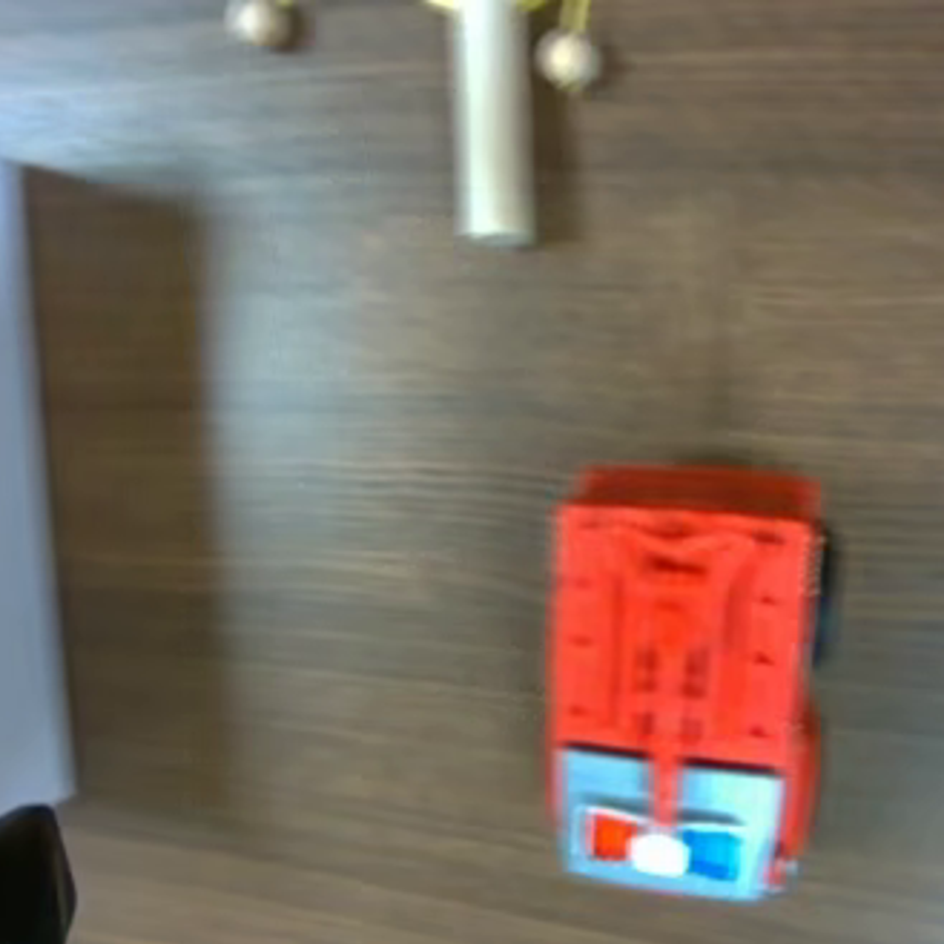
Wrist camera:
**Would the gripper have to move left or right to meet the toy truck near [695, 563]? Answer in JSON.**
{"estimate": "right"}

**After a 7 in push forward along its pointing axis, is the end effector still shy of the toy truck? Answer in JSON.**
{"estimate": false}

